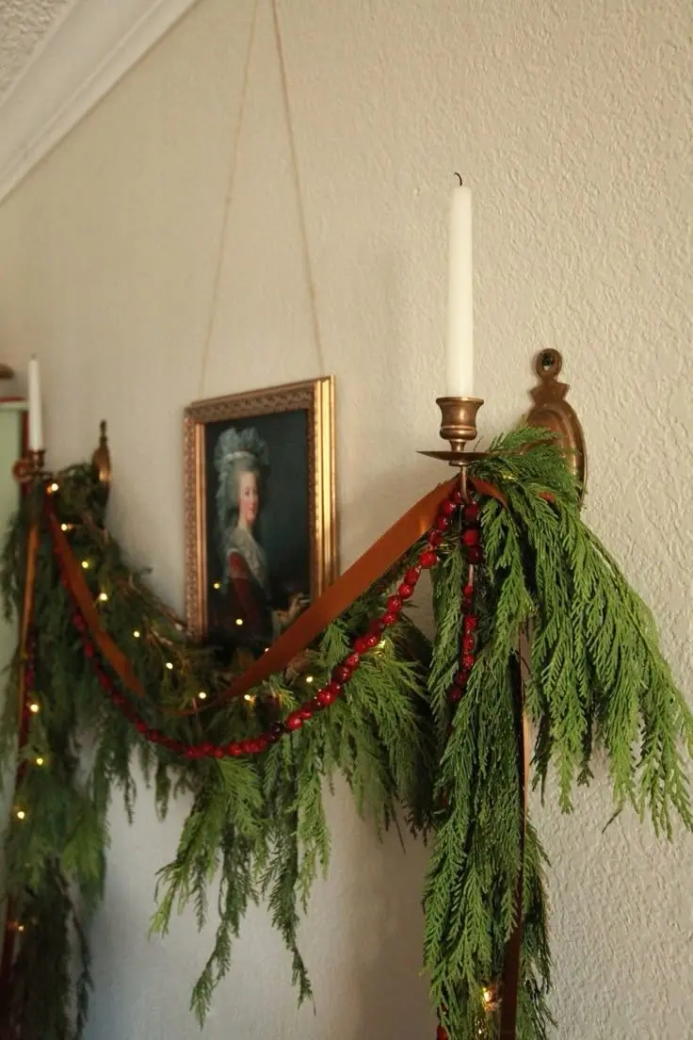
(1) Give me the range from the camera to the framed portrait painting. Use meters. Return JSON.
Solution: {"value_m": 1.54}
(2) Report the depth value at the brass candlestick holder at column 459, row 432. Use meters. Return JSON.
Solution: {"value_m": 1.08}
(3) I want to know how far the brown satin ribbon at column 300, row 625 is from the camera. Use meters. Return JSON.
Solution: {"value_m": 1.22}
